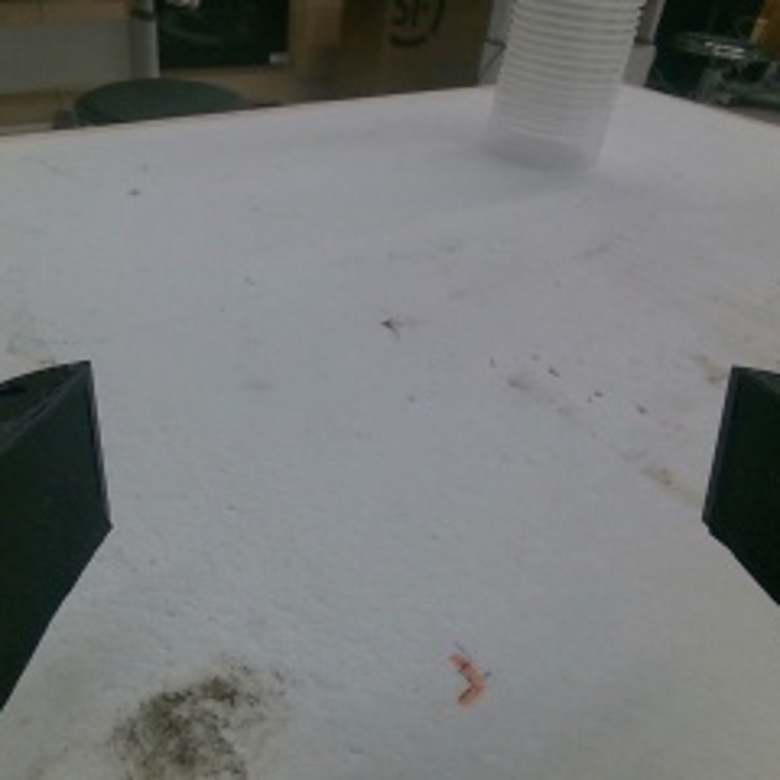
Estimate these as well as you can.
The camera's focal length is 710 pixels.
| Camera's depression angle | 35 degrees |
